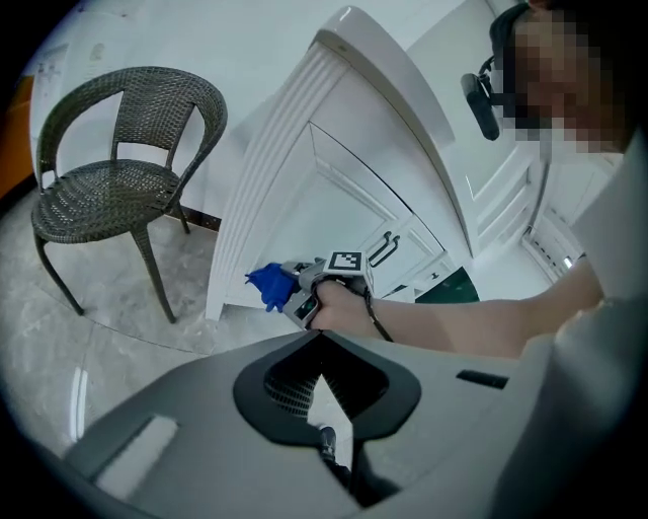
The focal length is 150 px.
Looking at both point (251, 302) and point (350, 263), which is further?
point (251, 302)

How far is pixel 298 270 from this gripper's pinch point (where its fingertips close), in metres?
0.186

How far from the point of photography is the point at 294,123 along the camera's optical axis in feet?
0.499

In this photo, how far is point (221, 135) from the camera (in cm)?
26.0

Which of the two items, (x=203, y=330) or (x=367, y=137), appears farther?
(x=203, y=330)

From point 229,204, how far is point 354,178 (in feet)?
0.672

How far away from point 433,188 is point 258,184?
341mm

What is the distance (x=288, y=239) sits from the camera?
298mm

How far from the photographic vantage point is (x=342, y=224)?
0.301 metres

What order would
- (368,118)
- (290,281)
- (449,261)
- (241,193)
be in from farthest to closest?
1. (449,261)
2. (290,281)
3. (241,193)
4. (368,118)

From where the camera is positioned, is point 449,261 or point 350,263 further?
point 449,261

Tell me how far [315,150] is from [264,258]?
0.771 ft

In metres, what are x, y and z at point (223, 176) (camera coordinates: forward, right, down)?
(0.557, -0.441, -0.353)

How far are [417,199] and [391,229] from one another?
91 millimetres

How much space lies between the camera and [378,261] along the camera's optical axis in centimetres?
39.6

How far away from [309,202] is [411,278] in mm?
545

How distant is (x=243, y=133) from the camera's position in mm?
457

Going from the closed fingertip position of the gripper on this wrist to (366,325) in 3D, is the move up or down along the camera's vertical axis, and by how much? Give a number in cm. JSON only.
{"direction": "down", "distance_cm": 3.2}

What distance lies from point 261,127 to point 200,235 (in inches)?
30.33

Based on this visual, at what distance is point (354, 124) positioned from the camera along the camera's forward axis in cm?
16.6

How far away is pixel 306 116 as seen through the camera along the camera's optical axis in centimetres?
14.8

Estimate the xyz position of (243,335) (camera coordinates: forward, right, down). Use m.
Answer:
(0.526, -0.316, 0.310)

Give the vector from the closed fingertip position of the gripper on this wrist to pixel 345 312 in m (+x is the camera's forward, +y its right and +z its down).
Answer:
(0.086, 0.022, 0.021)

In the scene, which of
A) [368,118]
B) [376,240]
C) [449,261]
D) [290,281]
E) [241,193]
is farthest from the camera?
[449,261]

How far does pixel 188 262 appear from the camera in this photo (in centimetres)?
55.5

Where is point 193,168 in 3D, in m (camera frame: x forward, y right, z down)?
(0.243, -0.280, -0.191)

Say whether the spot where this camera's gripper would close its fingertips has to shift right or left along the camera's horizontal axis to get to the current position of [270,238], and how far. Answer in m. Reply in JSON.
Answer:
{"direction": "left", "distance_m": 0.109}
